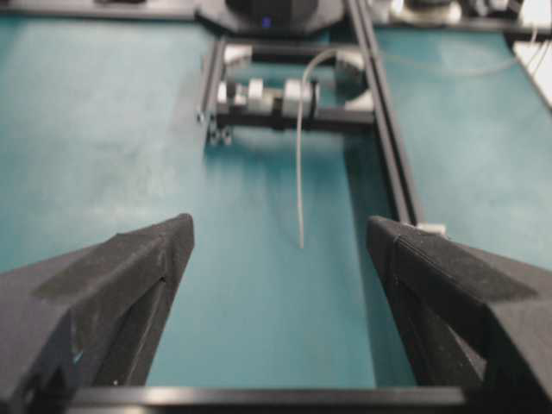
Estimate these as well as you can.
1. Work out how far point <443, 345> is from the camera's viewpoint. Round it.
Roughly 12 cm
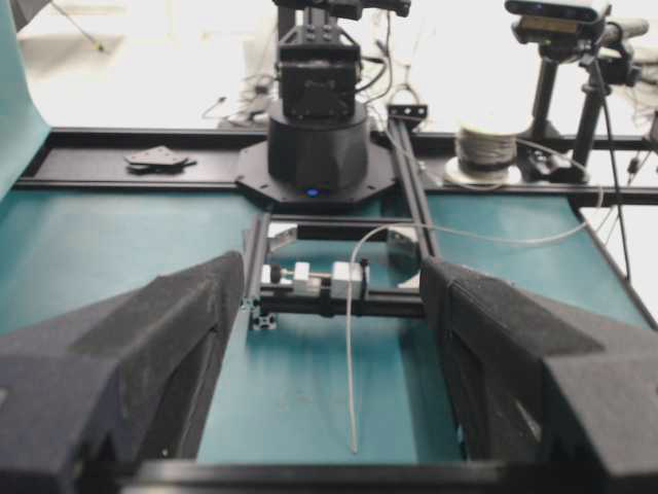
2. Work out how far point <168, 120> is from the camera's viewpoint. Round it.
Roughly 108 cm
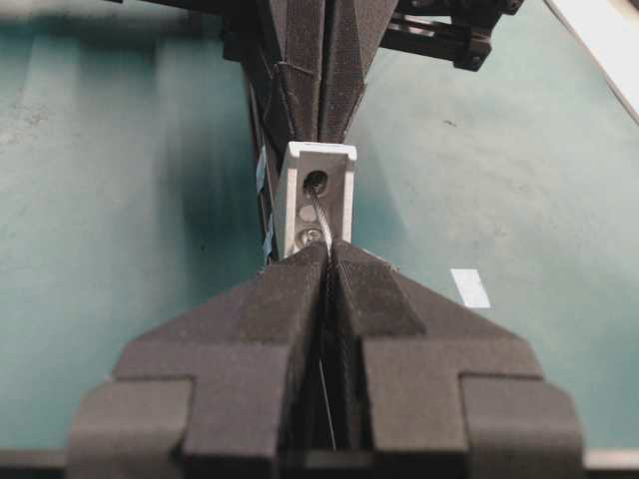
3. Work out how far point <68, 360> is from the camera's viewpoint. Round it.
Roughly 19 cm
